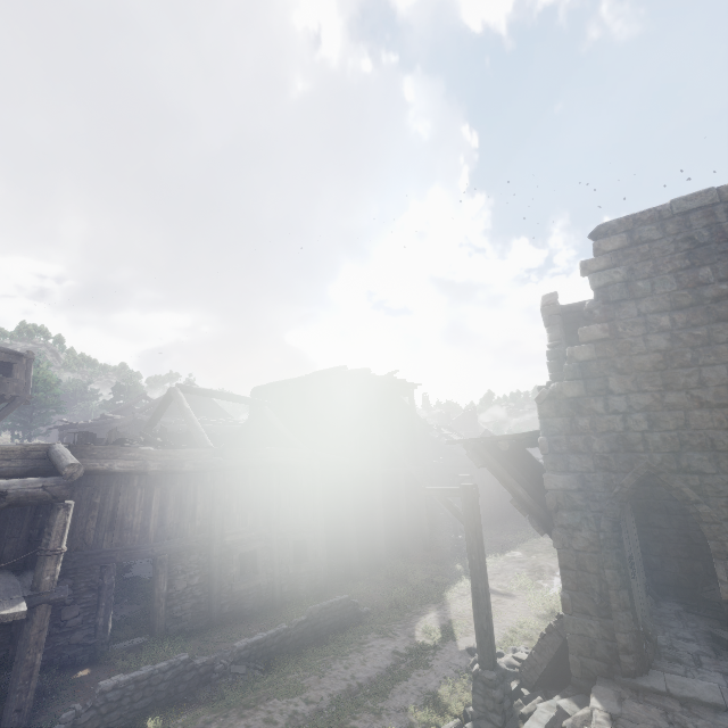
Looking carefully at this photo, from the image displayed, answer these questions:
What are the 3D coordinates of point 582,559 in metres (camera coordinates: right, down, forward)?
(4.77, 4.25, 7.92)

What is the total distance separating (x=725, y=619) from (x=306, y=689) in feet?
35.2

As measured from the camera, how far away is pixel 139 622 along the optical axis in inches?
475

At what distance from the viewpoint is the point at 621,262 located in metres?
8.41

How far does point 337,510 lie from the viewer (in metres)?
19.1

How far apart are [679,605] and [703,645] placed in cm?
236

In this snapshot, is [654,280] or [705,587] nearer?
[654,280]

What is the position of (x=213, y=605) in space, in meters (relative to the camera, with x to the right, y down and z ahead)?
(-5.06, 8.11, 12.22)

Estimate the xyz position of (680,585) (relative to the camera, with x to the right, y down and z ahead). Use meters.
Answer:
(9.54, 6.66, 10.96)

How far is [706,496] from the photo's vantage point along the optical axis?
6.98m

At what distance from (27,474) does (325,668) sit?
9.30 meters

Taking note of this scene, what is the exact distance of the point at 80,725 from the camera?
22.6 ft

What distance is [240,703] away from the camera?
7.94 m

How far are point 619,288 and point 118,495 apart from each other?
1474 cm

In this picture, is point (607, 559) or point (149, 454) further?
point (149, 454)

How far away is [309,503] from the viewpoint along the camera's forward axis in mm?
16188

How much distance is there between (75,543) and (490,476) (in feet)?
98.2

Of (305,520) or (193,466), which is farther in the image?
(305,520)

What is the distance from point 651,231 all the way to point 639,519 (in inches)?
358

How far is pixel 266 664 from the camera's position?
980 cm

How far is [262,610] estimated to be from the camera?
13461mm

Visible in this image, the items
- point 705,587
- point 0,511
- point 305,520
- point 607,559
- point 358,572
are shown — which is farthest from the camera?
point 358,572

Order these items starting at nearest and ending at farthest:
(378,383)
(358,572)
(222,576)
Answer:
(222,576), (358,572), (378,383)
